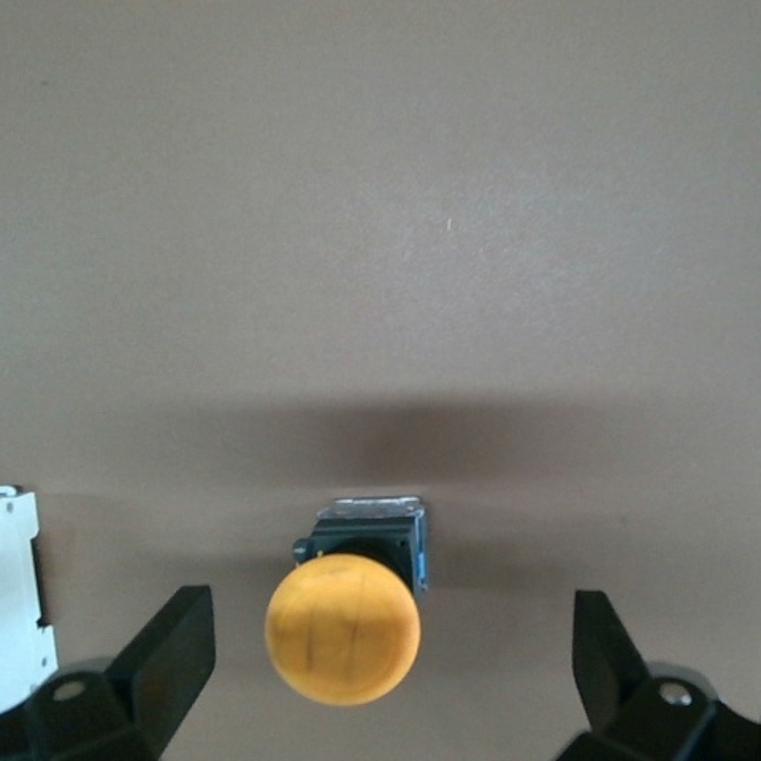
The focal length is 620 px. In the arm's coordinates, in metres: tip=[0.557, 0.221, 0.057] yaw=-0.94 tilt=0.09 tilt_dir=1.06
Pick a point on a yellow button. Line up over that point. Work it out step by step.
Yellow button: pixel (343, 631)
Where the gripper would land: (399, 606)
Offset right in the image ≈ -0.013 m
Offset up in the image ≈ -0.001 m
Image right, in the arm's axes = (cos(yaw), sin(yaw)) = (cos(-0.94), sin(-0.94)) = (0.590, -0.808)
Image up, in the arm's axes = (-sin(yaw), cos(yaw)) = (0.808, 0.590)
Move = offset right · image right + offset up · image up = -0.013 · (0.590, -0.808) + (-0.001) · (0.808, 0.590) = (-0.008, 0.010) m
New position = tip + move = (0.557, 0.221) + (-0.008, 0.010) = (0.549, 0.231) m
Distance to move = √((-0.008)² + 0.010²) = 0.013 m
Lined up already (within 0.02 m)? 0.013 < 0.02, so yes
